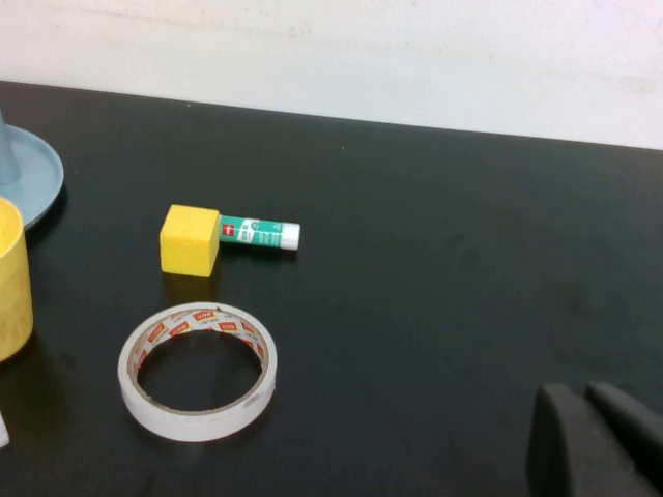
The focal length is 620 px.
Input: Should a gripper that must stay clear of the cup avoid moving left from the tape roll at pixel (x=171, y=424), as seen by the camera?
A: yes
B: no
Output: A
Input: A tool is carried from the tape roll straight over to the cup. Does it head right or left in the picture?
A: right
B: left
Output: B
